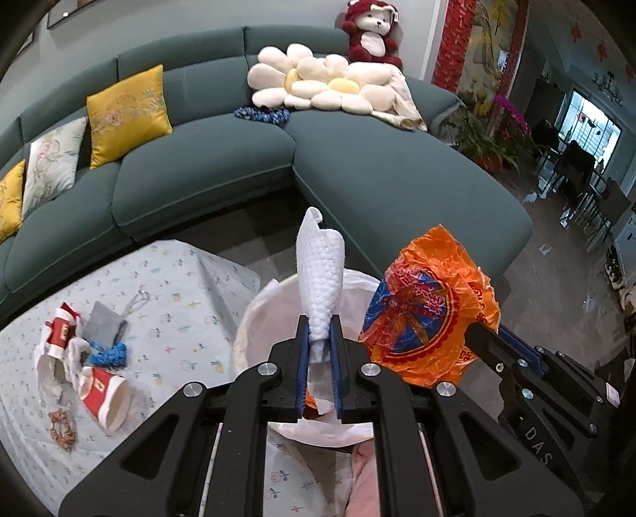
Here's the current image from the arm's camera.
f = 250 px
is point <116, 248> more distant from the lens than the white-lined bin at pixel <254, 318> yes
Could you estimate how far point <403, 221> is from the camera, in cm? Somewhere near 57.8 cm.
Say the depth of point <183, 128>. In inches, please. Depth: 33.0 in.
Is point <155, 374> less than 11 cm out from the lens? no
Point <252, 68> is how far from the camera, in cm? I'd estimate 93.7 cm.
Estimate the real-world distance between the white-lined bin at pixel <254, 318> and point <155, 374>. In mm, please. Best guess: 174 mm.
